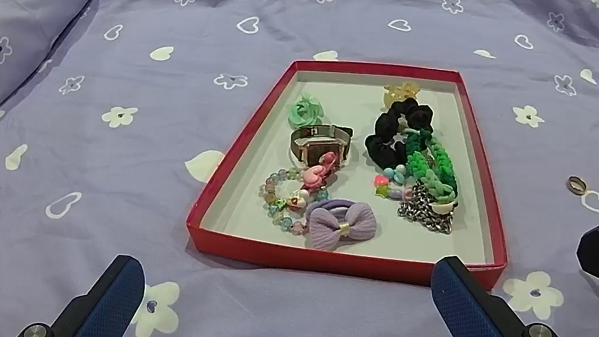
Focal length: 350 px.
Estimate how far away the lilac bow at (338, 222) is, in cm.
25.1
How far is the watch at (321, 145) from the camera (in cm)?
31.4
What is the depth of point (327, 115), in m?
0.378
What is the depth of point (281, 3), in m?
0.533
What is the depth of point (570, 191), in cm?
24.9
